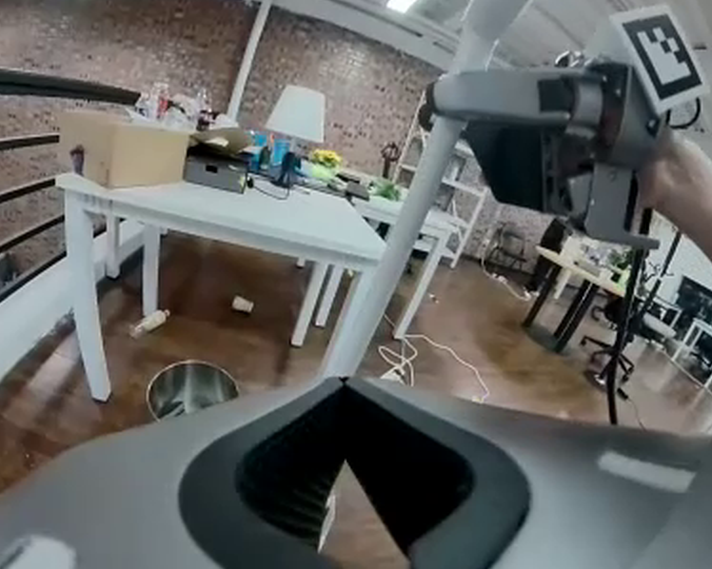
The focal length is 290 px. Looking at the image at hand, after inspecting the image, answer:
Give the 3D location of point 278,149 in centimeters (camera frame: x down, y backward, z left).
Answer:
(-79.4, -153.7, 45.4)

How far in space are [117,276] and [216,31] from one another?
300.3cm

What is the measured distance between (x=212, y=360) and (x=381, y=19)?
12.645 feet

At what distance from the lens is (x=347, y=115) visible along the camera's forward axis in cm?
310.1

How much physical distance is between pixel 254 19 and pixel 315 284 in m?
3.29

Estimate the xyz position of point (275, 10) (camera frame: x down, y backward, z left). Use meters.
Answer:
(-3.093, -2.312, 0.890)

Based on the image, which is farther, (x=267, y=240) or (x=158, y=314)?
(x=158, y=314)

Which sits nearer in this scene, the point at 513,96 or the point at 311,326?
the point at 513,96

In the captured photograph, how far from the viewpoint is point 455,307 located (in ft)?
8.55

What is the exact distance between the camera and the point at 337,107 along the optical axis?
3.03 meters

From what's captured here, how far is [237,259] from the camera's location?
79.41 inches

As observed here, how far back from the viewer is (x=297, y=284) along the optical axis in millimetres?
2005

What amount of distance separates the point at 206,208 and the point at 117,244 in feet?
3.78

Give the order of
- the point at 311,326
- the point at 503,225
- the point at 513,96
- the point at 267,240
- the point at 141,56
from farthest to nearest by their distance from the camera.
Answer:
1. the point at 503,225
2. the point at 141,56
3. the point at 311,326
4. the point at 267,240
5. the point at 513,96

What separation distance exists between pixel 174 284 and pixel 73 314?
1.898ft

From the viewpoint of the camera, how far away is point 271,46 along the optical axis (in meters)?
2.52

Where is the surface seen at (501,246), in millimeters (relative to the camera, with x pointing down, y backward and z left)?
(-584, -4521, -2428)

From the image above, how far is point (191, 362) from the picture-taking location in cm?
77.9

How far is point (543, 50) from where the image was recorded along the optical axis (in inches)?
98.12

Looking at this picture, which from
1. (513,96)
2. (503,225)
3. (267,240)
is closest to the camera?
(513,96)

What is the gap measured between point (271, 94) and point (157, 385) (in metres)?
3.29

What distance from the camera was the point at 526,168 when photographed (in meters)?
0.20

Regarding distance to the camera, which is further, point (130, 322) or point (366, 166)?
point (366, 166)
